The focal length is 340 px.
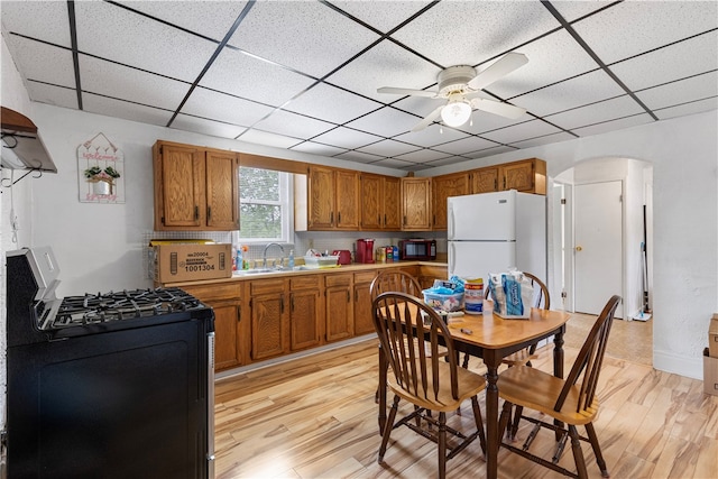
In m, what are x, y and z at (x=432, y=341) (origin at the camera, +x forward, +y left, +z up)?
(1.62, -0.35, -0.49)

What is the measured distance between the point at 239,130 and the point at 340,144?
1.07 meters

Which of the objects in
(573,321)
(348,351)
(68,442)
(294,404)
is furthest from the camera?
(573,321)

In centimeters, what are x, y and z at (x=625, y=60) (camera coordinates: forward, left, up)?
(202, -158, 107)

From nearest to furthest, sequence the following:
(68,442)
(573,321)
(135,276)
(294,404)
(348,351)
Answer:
(68,442), (294,404), (135,276), (348,351), (573,321)

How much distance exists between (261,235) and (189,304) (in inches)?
98.6

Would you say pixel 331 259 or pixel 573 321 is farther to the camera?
pixel 573 321

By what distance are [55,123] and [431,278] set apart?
403 cm

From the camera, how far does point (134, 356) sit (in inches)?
50.7

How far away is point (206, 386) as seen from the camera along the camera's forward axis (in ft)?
4.70

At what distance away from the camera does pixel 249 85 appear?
91.3 inches

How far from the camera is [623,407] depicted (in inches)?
97.0

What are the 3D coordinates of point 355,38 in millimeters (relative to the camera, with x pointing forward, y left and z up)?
(1783, 21, 1051)

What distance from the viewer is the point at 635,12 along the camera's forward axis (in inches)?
62.7

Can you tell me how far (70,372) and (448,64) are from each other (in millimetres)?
2311

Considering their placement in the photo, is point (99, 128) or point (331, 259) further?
point (331, 259)

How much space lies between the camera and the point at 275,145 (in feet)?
12.6

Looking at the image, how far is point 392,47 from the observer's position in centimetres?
187

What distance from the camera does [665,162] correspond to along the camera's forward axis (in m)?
3.11

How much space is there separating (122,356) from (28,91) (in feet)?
7.59

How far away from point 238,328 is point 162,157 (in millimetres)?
1626

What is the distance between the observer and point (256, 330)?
10.5 feet

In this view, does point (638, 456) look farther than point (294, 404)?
No
